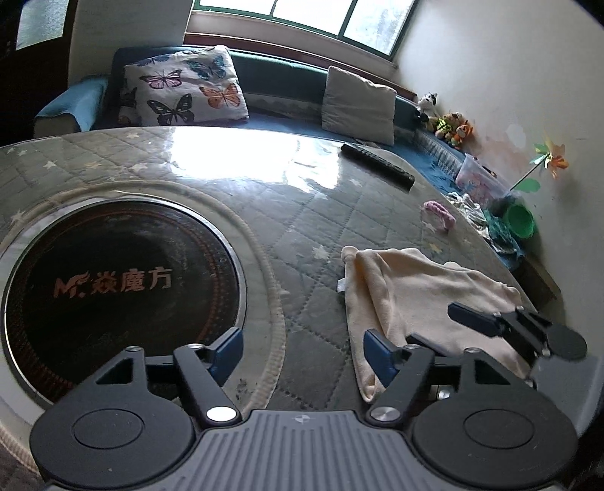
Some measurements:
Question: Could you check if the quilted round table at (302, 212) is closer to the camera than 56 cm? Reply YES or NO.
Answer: YES

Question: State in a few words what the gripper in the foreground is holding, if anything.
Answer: Nothing; its jaws look empty.

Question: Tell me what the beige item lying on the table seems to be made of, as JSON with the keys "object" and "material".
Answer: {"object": "beige item on the table", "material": "fabric"}

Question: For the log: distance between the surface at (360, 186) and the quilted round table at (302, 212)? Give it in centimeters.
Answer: 15.6 cm

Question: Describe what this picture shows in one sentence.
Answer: A dark gripper reaches over a large table with a quilted-pattern cover, a round black panel set into it and a beige cloth on top, with a blue sofa, pillows and stuffed toys in the background.

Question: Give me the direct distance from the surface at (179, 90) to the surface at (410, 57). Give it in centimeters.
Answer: 236.7 cm

